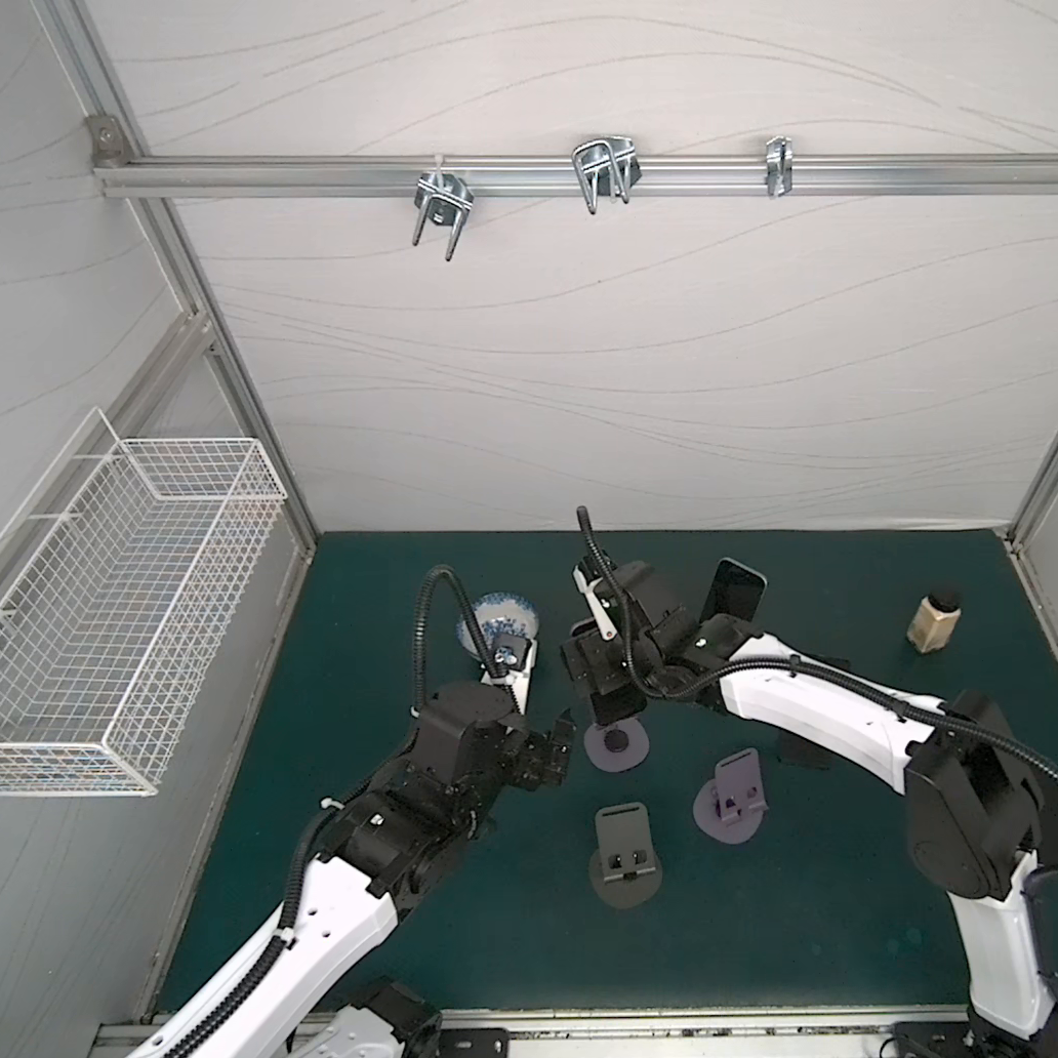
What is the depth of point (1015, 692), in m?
1.05
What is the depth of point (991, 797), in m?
0.55
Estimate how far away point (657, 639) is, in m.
0.70
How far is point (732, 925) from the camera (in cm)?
85.4
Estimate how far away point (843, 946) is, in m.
0.83
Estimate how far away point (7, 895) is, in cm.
66.1
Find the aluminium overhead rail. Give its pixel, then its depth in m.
(653, 173), 0.802 m
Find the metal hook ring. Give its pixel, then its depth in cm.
(777, 176), 79.7 cm
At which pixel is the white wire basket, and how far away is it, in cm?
(74, 656), 69.4 cm
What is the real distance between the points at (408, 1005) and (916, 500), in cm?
100.3
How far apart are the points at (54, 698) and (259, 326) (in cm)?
54.9
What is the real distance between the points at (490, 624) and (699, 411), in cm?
43.6
